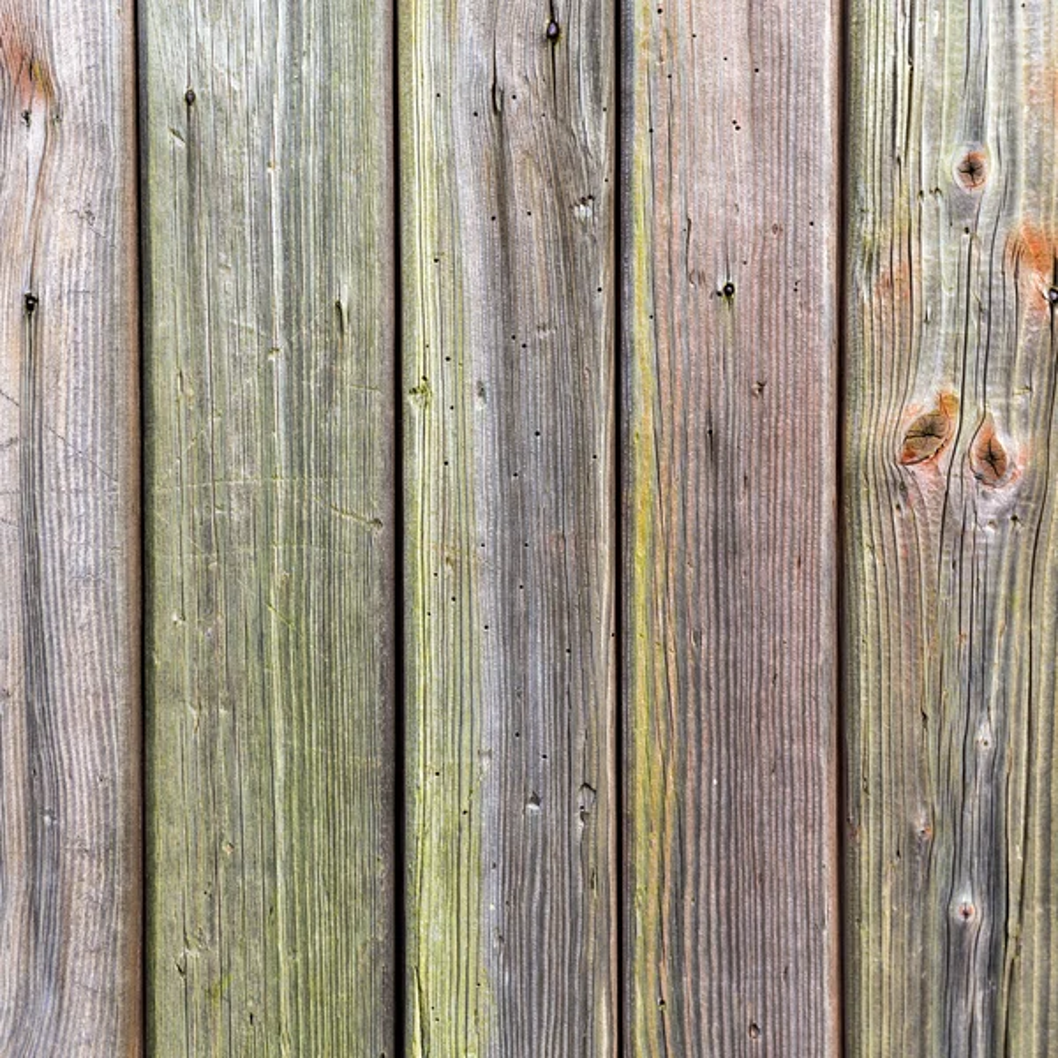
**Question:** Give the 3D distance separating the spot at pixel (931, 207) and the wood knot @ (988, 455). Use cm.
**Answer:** 13.0 cm

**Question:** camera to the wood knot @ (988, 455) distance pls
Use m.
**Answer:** 0.685 m

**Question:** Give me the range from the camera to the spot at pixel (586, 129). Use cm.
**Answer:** 71.7 cm

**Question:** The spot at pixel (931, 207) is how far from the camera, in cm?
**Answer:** 69.0 cm

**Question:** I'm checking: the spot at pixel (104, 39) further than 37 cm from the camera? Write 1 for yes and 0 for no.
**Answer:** 1

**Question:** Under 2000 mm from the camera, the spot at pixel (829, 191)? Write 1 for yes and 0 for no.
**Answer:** 1

